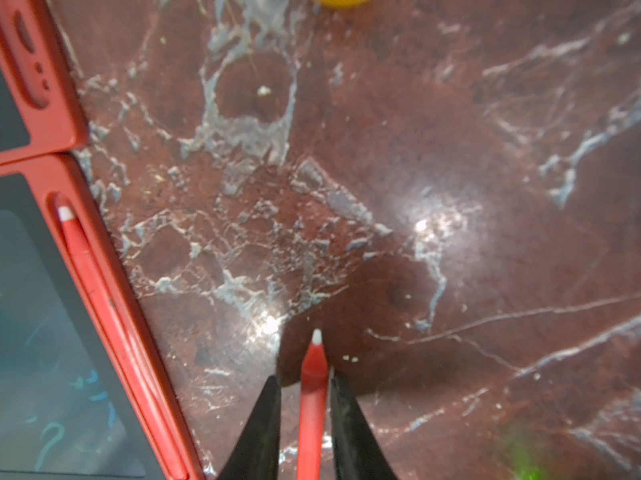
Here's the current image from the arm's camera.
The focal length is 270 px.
Is the spot at (192, 297) more distant from the camera than 20 cm? Answer: No.
how much further is the spot at (2, 401) than the spot at (0, 281) from the cam
A rough figure will do. Answer: The spot at (2, 401) is more remote from the camera than the spot at (0, 281) by 2 cm.
Can you tell if the spot at (148, 40) is more than 10 cm away from the camera? Answer: No.
